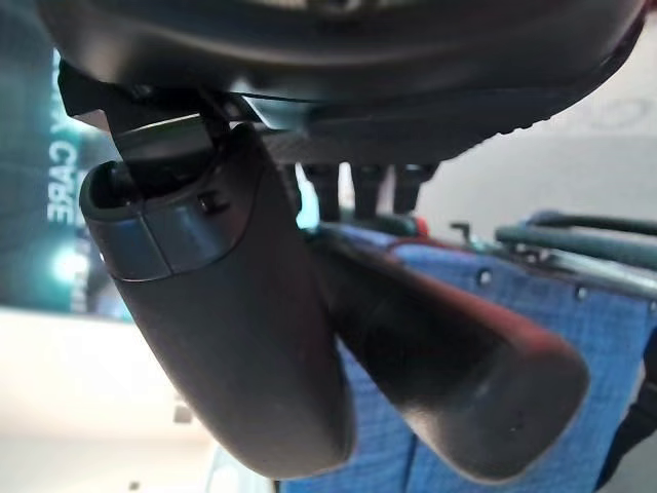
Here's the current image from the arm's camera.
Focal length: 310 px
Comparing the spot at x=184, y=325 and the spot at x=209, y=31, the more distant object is the spot at x=184, y=325.
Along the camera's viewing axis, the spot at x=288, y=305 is 7 centimeters out.
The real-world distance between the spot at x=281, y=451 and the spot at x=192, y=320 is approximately 4 centimeters.
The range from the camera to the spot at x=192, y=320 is 6 centimeters.
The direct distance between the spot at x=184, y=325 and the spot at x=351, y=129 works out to 5 centimeters.
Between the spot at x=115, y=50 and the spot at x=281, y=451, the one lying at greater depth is the spot at x=281, y=451.
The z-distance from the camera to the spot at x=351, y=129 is 6 centimeters.
